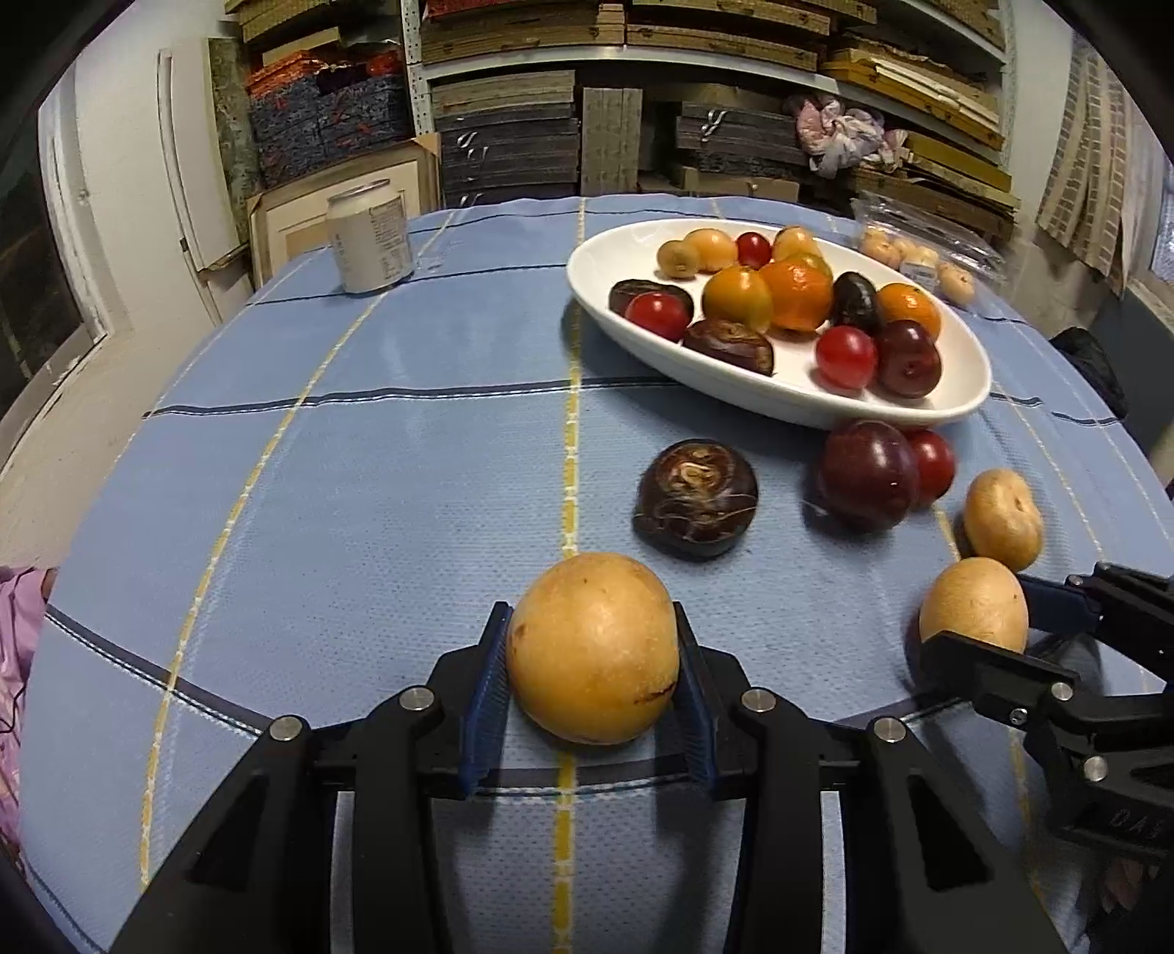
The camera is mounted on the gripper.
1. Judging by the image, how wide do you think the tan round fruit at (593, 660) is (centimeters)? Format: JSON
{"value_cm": 3.7}
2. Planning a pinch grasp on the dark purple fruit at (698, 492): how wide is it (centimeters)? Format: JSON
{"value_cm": 3.8}
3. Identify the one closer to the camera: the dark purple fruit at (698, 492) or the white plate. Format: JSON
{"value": "dark purple fruit"}
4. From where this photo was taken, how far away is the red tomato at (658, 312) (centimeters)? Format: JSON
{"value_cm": 18.5}
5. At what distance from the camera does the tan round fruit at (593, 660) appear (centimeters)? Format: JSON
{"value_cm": 8.5}
